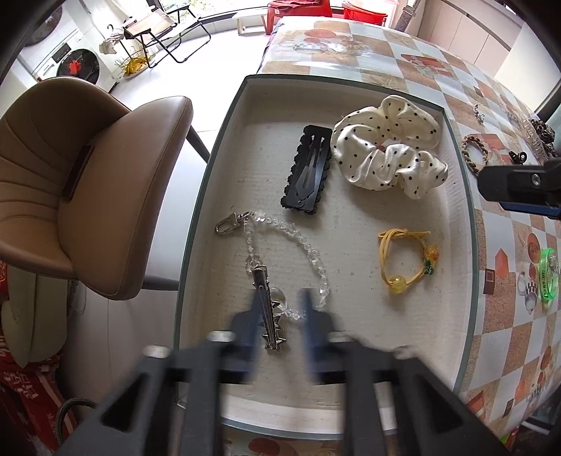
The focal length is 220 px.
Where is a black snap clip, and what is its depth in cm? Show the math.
Pixel: (309, 168)
Opposite edges: (293, 164), (327, 174)
Size in pixels = √((327 - 293)² + (174 - 164)²) = 35 px
Physical size ≈ 2.8 cm
Depth = focal length × physical size / size in pixels = 220 × 2.8 / 35 = 17.6 cm
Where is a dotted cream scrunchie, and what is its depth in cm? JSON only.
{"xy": [386, 154], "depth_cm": 14.2}
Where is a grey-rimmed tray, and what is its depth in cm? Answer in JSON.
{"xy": [196, 225], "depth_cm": 13.8}
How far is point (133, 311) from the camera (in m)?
0.738
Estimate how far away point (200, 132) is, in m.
0.902
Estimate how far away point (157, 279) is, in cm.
44.4
